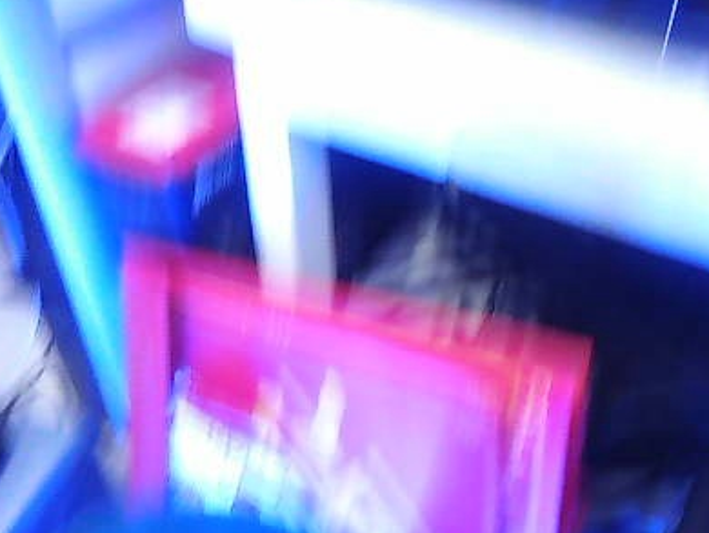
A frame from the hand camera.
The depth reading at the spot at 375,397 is 601 millimetres.
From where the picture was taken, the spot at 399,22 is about 471 millimetres away.
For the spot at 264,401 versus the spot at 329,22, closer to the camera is the spot at 329,22.
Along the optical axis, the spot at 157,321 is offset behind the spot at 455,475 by 103 millimetres.
